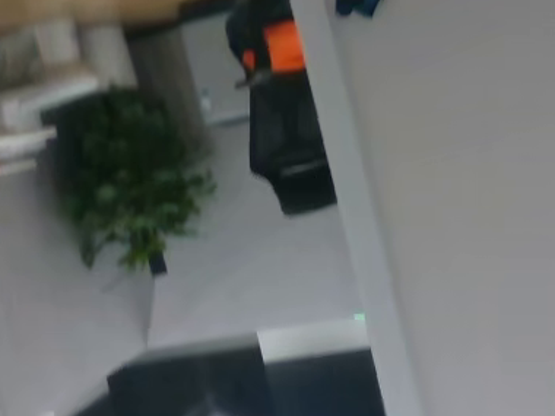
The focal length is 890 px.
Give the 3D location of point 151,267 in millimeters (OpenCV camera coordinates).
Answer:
(-767, 364, 5514)

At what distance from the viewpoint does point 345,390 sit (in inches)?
192.35

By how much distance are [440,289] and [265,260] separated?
11.634 feet

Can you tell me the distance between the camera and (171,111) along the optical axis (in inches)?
206.66

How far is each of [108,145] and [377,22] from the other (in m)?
3.779

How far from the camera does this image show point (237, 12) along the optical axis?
11.205ft

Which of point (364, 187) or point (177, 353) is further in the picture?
point (177, 353)

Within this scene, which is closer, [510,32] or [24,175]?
[510,32]

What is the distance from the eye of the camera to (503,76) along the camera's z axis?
142.0cm

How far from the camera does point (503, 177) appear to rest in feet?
4.794

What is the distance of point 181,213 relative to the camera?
528.3 centimetres

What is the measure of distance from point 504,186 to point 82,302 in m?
3.983

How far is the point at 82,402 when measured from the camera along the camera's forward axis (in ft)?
16.478

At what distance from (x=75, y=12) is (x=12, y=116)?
67.0cm

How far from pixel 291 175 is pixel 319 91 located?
2.079 meters

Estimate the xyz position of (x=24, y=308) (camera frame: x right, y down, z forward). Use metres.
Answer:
(-1.292, 0.514, 4.701)

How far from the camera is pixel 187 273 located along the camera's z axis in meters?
5.366

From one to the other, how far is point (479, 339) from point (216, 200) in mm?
3691

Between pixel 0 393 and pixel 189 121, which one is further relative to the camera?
pixel 189 121

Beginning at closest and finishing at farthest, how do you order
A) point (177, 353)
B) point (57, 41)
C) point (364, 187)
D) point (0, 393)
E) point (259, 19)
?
point (364, 187), point (0, 393), point (259, 19), point (57, 41), point (177, 353)

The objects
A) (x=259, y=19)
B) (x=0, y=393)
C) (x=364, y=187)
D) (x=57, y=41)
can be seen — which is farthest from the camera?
(x=57, y=41)

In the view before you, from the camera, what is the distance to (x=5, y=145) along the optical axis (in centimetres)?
258.8

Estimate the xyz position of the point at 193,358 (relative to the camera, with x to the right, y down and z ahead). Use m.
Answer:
(-0.500, 0.901, 5.435)
